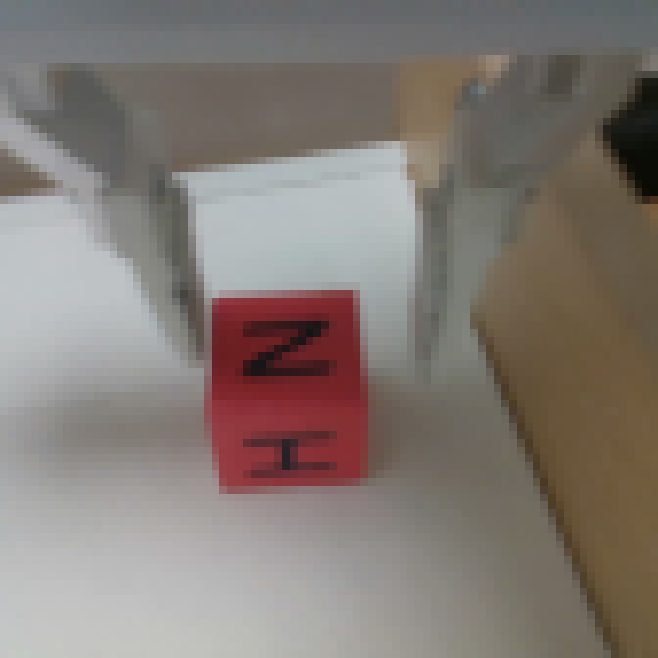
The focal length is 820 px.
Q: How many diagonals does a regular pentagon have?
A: Five diagonals
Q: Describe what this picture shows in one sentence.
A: A gripper with two grey fingers is poised over a red block marked with black letters on a white surface, with a tan object to the right.
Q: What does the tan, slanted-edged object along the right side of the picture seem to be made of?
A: It looks like it is made of cardboard or wood.
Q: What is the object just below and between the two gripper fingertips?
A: It is a red cube with black letters on its faces.
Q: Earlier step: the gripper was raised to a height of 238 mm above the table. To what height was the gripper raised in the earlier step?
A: The gripper was raised to 238 mm above the table.
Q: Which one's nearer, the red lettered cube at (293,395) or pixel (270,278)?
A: The red lettered cube at (293,395).
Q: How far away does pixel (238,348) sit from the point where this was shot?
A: 185 mm.
